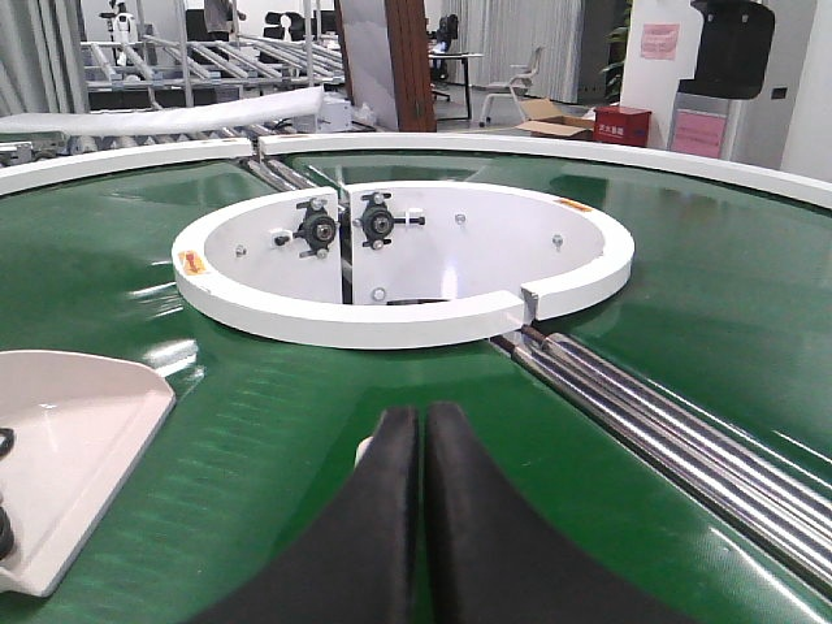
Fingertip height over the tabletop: 25.5 cm
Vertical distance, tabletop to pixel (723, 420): 0.0 cm
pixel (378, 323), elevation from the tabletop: 3.7 cm
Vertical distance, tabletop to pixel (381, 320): 3.8 cm
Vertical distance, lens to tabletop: 33.0 cm
